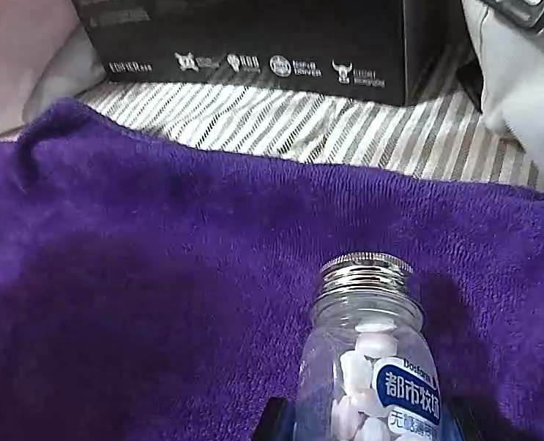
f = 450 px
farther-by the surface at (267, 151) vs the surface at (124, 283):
36 millimetres
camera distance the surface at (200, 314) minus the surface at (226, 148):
-63 millimetres
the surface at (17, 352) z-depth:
172 millimetres
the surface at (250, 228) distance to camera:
161 millimetres
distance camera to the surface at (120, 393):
147 millimetres
